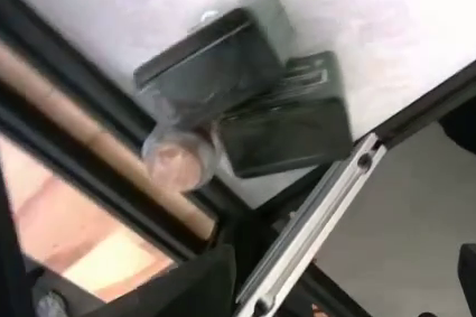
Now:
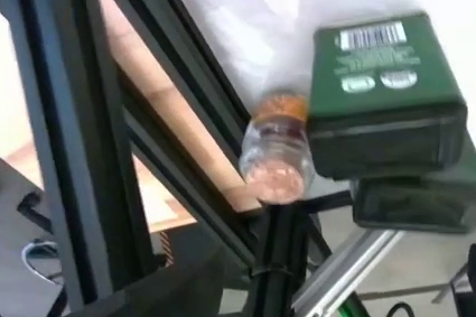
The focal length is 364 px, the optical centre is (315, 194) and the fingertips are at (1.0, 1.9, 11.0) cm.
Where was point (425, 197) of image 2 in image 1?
[283, 125]
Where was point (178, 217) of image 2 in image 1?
[156, 260]
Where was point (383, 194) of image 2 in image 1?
[240, 132]
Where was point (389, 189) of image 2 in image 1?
[244, 126]
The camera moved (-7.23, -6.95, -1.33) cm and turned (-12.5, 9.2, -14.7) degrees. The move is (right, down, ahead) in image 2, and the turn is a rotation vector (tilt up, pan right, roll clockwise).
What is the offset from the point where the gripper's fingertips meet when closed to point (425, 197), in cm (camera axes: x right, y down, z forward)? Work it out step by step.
Match in image 1: (283, 125)
Lens distortion: small
With the camera's turn undone = (283, 125) rotated by (12.5, -9.2, 14.7) degrees = (250, 21)
Disparity in y = 21 - 197 = -176 px
Pixels from centre = 21 - 194 = -173 px
Depth = (focal length × move down - pixels from centre × move ahead) / disparity = (364 × (-6.95) - (-173) × (-1.33)) / (-176) = (-2529.8 - 230.09) / (-176) = -2759.89 / (-176) = 15.7 cm
Right of the camera = (x - centre x) × depth / focal length = (425 - 315) × 15.7 / 364 = 4.7 cm
Down from the camera = (y - centre y) × depth / focal length = (197 - 194) × 15.7 / 364 = 0.1 cm
From the fingertips = (right, down, depth) - fingertips = (4.7, 0.1, 15.7) - (1.0, 1.9, 11.0) = (3.7, -1.8, 4.7) cm
Would the fingertips close on that exact spot? no
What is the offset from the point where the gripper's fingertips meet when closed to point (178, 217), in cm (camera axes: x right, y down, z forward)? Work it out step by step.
Match in image 1: (156, 260)
Lens distortion: small
With the camera's turn undone = (156, 260) rotated by (12.5, -9.2, 14.7) degrees = (79, 129)
Disparity in x = 79 - 178 = -99 px
Pixels from centre = 79 - 315 = -236 px
Depth = (focal length × move right - pixels from centre × move ahead) / disparity = (364 × (-7.23) - (-236) × (-1.33)) / (-99) = (-2631.72 - 313.88) / (-99) = -2945.6 / (-99) = 29.8 cm
Right of the camera = (x - centre x) × depth / focal length = (178 - 315) × 29.8 / 364 = -11.2 cm
Down from the camera = (y - centre y) × depth / focal length = (217 - 194) × 29.8 / 364 = 1.9 cm
From the fingertips = (right, down, depth) - fingertips = (-11.2, 1.9, 29.8) - (1.0, 1.9, 11.0) = (-12.2, 0.0, 18.8) cm
Would the fingertips close on that exact spot? no
